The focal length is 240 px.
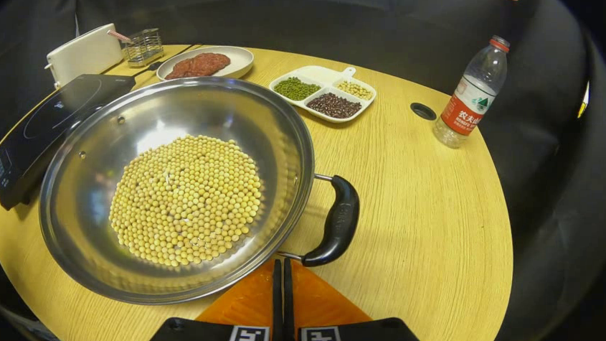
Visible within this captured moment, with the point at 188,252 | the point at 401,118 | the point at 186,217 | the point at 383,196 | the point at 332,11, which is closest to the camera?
the point at 188,252

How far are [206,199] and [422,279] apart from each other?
233mm

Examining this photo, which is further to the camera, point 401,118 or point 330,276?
point 401,118

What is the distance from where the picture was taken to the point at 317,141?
0.306 m

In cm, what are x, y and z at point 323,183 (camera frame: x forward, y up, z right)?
(25.7, -1.6, 2.3)

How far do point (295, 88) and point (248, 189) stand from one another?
23.9 cm

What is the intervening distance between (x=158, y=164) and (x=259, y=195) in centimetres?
12.7

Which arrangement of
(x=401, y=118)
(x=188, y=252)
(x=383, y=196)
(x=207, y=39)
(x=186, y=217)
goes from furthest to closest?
(x=207, y=39) → (x=401, y=118) → (x=383, y=196) → (x=186, y=217) → (x=188, y=252)

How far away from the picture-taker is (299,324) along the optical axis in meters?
0.076

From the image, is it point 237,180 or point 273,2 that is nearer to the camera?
point 237,180

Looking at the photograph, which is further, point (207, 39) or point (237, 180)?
point (207, 39)

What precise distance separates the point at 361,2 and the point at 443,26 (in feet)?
0.654

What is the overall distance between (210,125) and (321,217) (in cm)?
17.8

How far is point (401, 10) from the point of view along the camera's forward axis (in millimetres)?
362

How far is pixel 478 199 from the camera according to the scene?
260 mm

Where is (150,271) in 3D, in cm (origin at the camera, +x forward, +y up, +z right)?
(14.5, -9.8, -12.5)

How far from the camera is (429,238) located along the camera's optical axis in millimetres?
217

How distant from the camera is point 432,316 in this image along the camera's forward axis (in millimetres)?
155

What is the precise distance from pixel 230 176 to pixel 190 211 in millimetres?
58

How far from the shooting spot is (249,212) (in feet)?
0.676

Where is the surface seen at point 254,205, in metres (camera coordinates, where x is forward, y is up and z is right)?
(0.210, -0.038, -0.045)

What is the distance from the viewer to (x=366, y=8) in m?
0.387

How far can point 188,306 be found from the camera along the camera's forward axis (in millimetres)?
147
